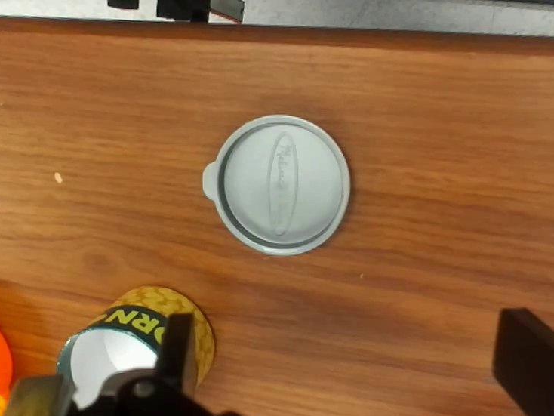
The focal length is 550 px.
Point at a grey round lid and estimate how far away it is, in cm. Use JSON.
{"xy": [276, 176], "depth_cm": 26.1}
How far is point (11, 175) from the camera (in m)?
0.304
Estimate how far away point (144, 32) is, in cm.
26.3
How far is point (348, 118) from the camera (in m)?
0.247
